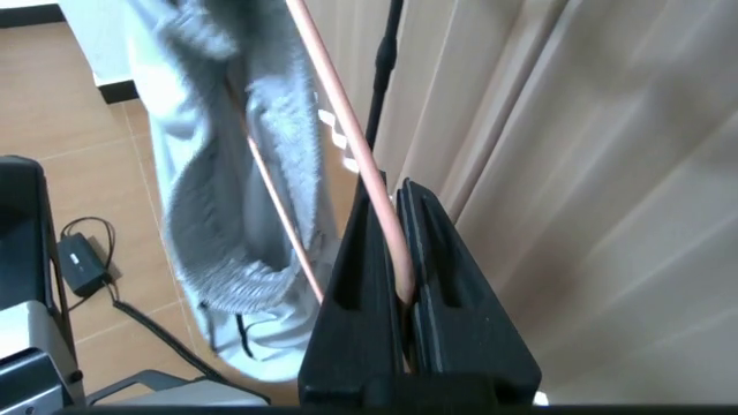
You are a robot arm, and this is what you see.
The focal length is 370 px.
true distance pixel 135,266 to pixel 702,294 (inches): 54
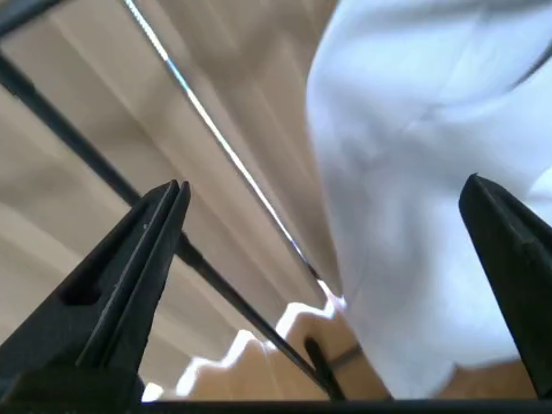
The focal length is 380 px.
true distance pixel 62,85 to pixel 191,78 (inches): 7
